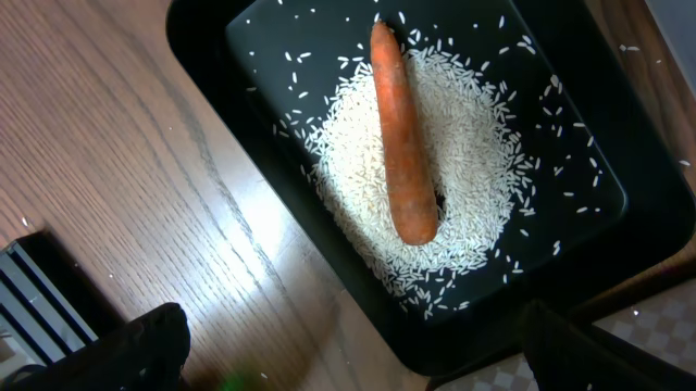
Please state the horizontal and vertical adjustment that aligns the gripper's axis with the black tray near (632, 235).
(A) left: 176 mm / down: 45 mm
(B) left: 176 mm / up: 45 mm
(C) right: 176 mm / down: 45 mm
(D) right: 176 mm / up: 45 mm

C

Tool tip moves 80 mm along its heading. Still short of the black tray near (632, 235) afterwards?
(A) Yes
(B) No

A

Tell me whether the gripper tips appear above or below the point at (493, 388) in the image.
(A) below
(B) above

B

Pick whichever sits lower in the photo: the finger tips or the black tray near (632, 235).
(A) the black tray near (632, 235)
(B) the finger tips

B

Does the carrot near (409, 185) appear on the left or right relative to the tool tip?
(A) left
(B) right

B

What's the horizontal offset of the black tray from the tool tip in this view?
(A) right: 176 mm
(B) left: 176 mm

A

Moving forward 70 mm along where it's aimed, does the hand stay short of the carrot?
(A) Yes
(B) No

A

